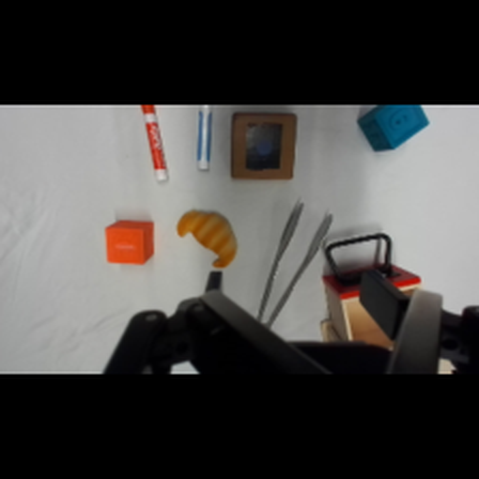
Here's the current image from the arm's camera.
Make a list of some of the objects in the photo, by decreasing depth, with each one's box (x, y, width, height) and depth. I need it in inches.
- metal tongs: [259, 201, 75, 126]; 16.9 in
- toy croissant: [177, 212, 60, 55]; 16.3 in
- red marker: [141, 105, 28, 77]; 15.5 in
- orange cube: [107, 220, 47, 45]; 15.3 in
- wooden box with handle: [321, 233, 100, 116]; 15.3 in
- blue marker: [197, 105, 15, 66]; 15.1 in
- brown square box: [231, 113, 66, 67]; 14.0 in
- blue cube: [359, 105, 71, 47]; 13.8 in

